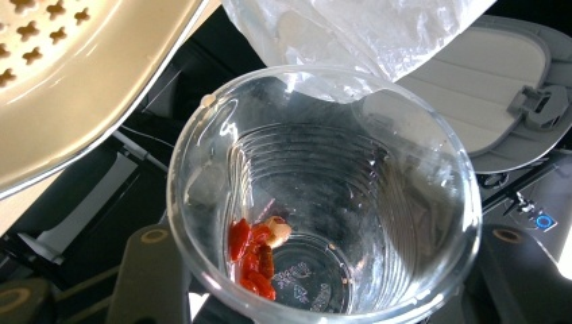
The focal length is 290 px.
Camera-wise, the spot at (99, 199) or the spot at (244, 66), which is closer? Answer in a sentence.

Comparing how far the spot at (99, 199) and the spot at (244, 66) are from the camera, the nearer is the spot at (99, 199).

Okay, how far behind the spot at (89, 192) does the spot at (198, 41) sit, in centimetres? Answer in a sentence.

The depth gap between the spot at (89, 192) and the farther spot at (198, 41) is 59.4 centimeters.

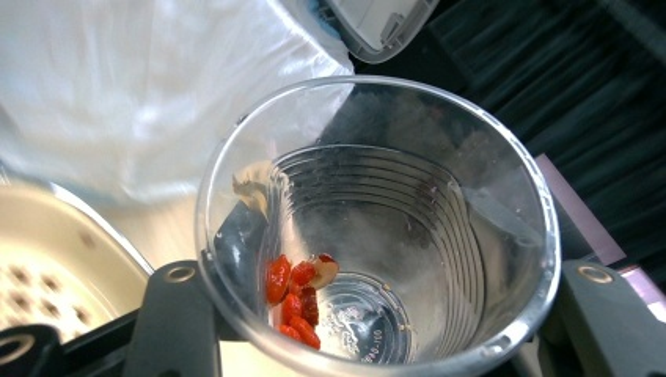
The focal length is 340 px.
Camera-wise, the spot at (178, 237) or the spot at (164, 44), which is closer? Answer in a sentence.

Comparing how far the spot at (178, 237) and the spot at (164, 44) are from the camera, the nearer is the spot at (164, 44).

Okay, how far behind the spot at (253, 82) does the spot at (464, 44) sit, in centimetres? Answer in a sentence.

The depth gap between the spot at (253, 82) and the farther spot at (464, 44) is 197.0 centimeters.

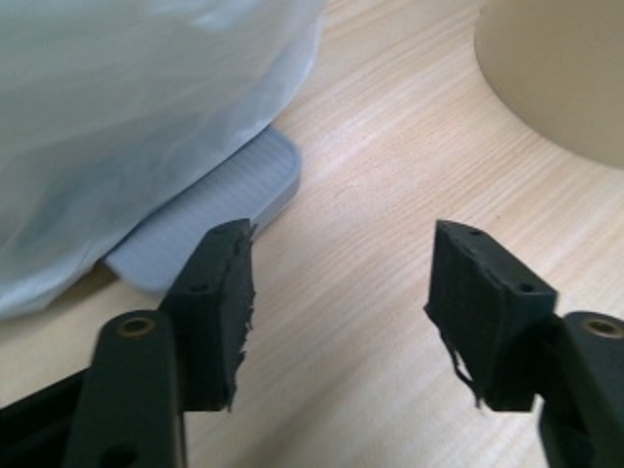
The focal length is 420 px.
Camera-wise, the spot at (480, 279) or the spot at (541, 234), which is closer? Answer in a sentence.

Comparing how far the spot at (480, 279) and the spot at (541, 234) are from the camera, the nearer is the spot at (480, 279).

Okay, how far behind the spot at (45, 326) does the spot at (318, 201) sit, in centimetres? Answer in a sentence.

The depth gap between the spot at (45, 326) and the farther spot at (318, 201) is 3.0 centimeters.

